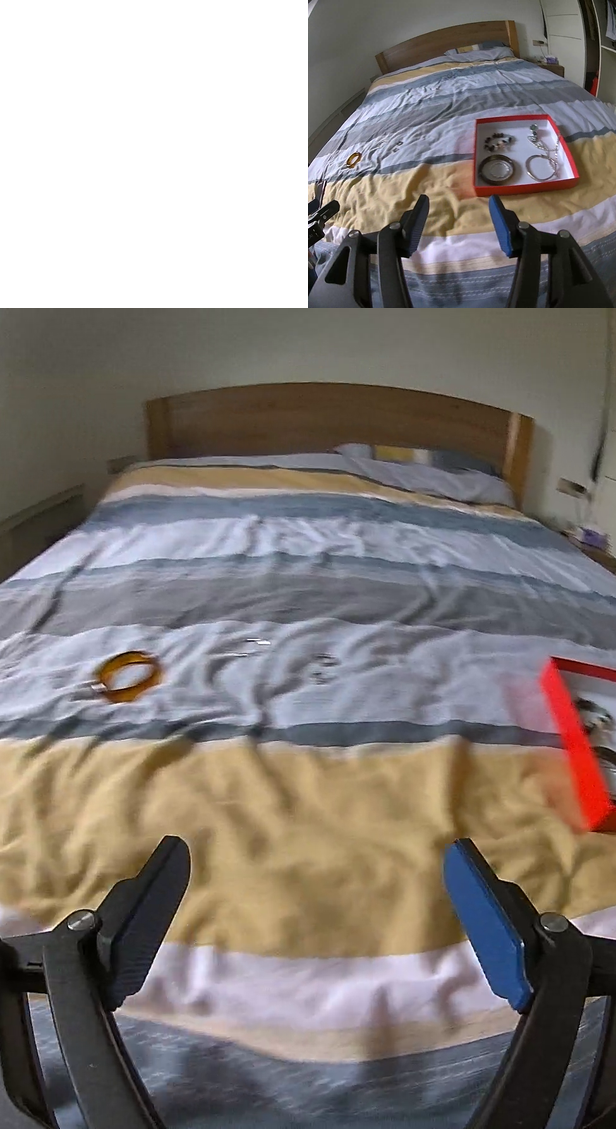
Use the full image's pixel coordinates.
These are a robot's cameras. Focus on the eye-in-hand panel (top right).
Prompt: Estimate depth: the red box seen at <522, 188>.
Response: Looks like 0.227 metres.

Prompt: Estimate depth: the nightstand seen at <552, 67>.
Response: Looks like 1.254 metres.

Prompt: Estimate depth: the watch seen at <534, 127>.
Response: Looks like 0.335 metres.

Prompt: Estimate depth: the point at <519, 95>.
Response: Looks like 0.509 metres.

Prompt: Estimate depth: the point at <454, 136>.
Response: Looks like 0.403 metres.

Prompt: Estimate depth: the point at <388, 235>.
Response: Looks like 0.062 metres.

